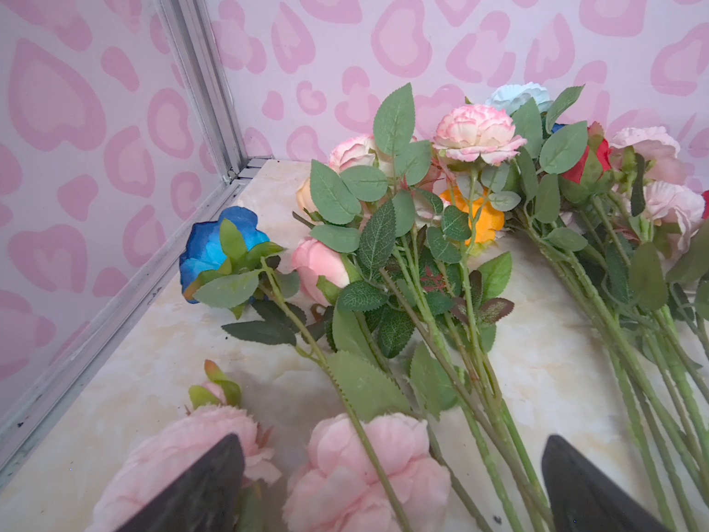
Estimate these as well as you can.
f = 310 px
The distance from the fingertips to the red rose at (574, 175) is 272mm.
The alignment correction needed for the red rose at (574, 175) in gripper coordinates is 164mm to the right and 41mm up.
